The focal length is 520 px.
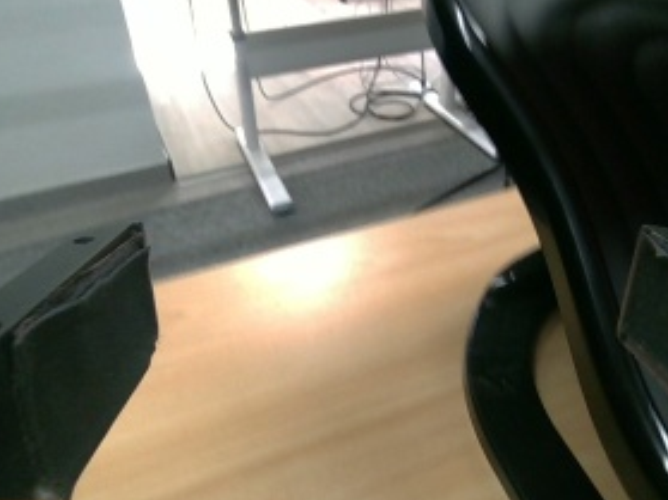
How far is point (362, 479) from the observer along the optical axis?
262mm

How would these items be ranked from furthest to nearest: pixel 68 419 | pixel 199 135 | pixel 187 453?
pixel 199 135
pixel 187 453
pixel 68 419

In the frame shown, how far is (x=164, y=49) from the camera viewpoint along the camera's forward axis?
225.3 centimetres

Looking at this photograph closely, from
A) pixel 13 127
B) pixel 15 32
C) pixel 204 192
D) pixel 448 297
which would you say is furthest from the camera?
pixel 204 192

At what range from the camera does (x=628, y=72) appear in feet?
0.68

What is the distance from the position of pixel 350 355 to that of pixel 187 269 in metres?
1.07

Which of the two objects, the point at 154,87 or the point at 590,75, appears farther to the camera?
the point at 154,87

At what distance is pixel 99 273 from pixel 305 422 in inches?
9.13

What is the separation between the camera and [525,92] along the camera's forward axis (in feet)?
0.62

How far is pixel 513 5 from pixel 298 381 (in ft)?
0.73

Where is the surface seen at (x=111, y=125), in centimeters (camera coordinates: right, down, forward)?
(-61.5, -34.5, 145.9)

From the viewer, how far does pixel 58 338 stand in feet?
0.21

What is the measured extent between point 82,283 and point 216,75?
7.610 ft

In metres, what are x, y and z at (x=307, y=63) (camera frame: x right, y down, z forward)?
(-0.082, -0.596, 1.665)

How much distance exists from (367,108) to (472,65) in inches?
74.62

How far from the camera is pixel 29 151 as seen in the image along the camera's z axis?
1411 mm

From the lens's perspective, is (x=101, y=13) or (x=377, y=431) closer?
(x=377, y=431)

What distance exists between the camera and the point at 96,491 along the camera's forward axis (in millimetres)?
265

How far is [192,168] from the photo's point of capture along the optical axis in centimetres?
167.8

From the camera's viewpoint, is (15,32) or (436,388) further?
(15,32)

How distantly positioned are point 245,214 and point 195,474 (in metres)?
1.26

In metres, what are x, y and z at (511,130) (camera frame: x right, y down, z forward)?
(0.064, -0.043, 0.185)

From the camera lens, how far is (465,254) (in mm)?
390
